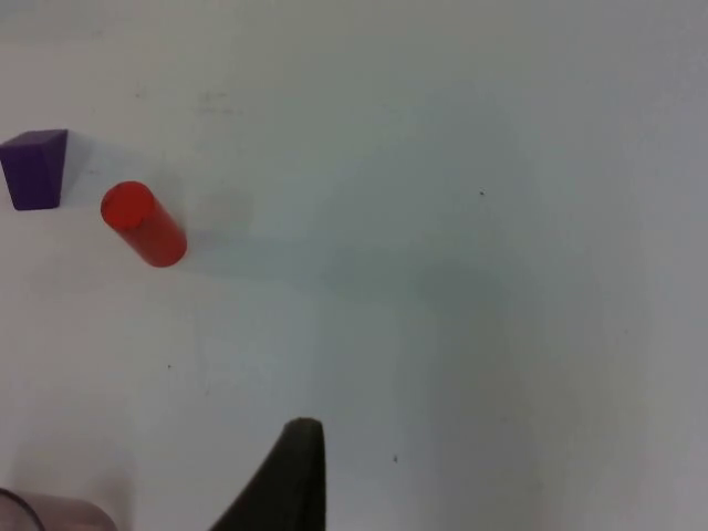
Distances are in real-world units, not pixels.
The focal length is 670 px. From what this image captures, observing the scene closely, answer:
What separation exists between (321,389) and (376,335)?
0.147 ft

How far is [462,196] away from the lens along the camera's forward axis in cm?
42.2

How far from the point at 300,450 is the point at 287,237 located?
1.066 feet

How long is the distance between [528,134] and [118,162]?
0.267 metres

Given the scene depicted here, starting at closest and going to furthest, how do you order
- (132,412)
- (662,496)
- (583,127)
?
1. (662,496)
2. (132,412)
3. (583,127)

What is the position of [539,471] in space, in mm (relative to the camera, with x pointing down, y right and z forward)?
(100, 99, 361)

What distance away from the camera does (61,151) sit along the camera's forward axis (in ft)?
1.456

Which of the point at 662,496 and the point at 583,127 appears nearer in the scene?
the point at 662,496

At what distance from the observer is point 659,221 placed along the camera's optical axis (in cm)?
40.8

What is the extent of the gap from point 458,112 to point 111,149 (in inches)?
9.07

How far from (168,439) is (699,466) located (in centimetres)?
28.6

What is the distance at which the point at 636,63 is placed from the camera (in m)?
0.449

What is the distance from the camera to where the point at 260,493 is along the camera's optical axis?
0.088m

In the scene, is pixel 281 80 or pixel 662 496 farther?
pixel 281 80

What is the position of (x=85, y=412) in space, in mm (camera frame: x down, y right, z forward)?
(73, -152, 387)

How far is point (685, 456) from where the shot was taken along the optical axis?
359 millimetres

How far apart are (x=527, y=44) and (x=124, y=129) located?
0.908 feet

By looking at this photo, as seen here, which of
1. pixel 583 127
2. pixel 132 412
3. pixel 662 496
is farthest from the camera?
pixel 583 127

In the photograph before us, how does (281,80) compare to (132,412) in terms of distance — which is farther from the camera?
(281,80)

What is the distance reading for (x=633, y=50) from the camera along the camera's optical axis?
17.83 inches

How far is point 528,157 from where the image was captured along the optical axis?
429mm

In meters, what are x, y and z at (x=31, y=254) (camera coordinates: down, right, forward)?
(-0.019, -0.201, 0.425)

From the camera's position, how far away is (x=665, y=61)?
0.448 m
